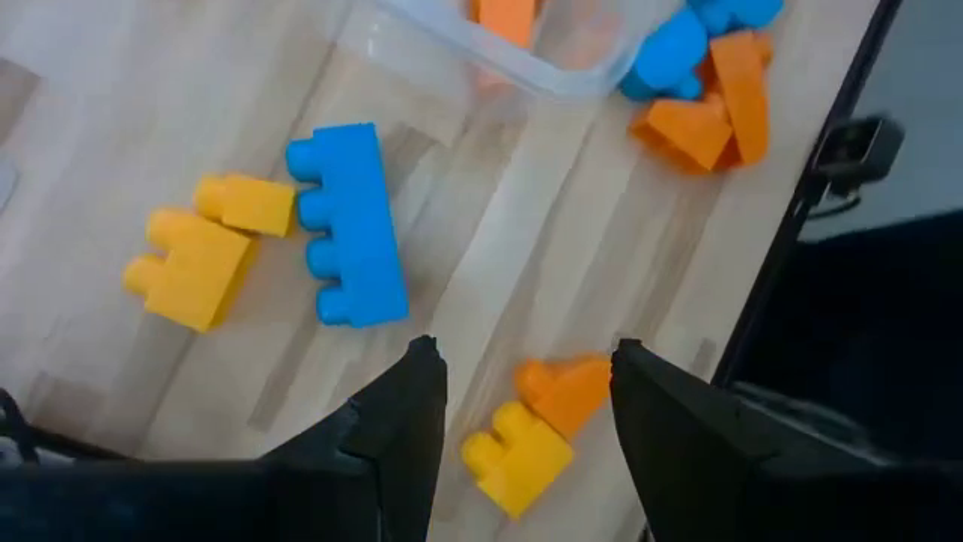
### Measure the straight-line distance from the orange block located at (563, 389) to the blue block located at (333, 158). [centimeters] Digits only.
21.8

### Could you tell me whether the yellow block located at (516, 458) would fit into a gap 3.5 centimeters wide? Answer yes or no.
No.

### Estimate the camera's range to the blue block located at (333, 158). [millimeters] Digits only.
304

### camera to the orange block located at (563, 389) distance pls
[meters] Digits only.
0.345

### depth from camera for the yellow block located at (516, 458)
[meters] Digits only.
0.340

